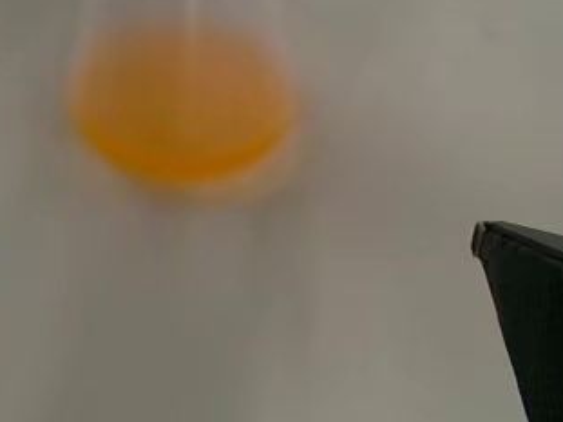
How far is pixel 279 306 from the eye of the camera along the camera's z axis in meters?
0.212

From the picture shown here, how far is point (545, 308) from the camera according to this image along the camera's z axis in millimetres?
87

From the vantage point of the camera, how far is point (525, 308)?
92 millimetres

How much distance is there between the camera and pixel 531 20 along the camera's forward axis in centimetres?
32.0

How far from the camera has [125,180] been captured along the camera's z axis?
23.3cm

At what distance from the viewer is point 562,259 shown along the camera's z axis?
0.083m

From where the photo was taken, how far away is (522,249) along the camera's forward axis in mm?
92
